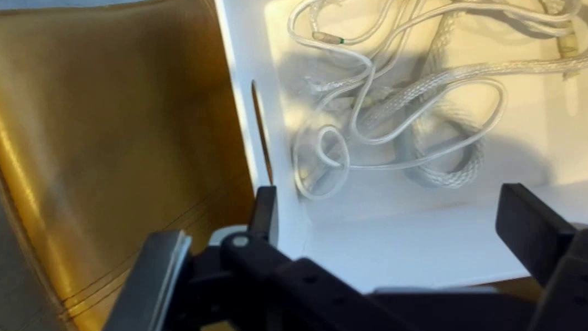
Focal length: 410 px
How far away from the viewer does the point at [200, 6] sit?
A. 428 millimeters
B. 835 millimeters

A

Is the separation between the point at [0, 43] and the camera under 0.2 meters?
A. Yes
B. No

B

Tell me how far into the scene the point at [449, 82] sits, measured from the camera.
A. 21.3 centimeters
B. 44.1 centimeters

B

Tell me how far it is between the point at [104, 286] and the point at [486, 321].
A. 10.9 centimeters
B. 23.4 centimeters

B

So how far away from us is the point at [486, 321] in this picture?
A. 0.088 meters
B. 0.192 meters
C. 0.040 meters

A

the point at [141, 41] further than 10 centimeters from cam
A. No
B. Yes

B

